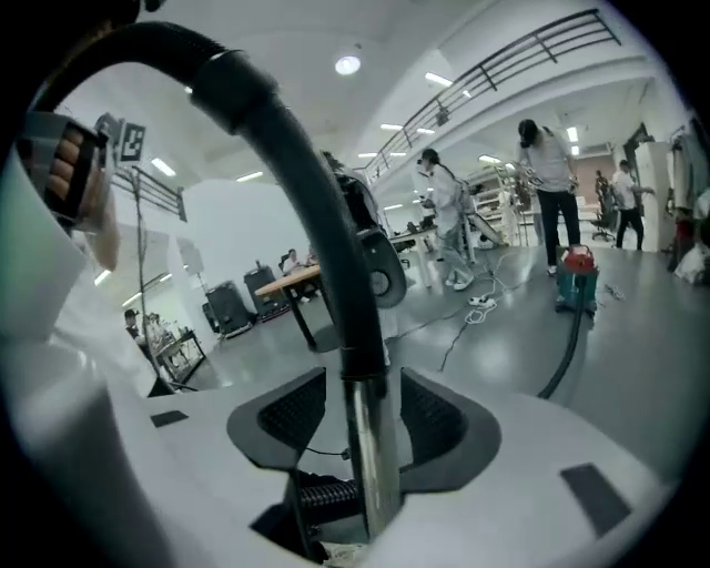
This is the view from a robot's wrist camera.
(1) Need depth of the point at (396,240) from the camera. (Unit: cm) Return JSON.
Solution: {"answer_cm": 237.6}
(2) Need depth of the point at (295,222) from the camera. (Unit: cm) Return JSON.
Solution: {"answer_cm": 378.2}
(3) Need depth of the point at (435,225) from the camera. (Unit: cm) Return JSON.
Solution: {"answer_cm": 223.6}
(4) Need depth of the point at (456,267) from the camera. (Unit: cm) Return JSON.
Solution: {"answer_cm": 197.0}
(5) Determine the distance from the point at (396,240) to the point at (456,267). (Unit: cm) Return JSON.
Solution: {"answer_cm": 92.1}
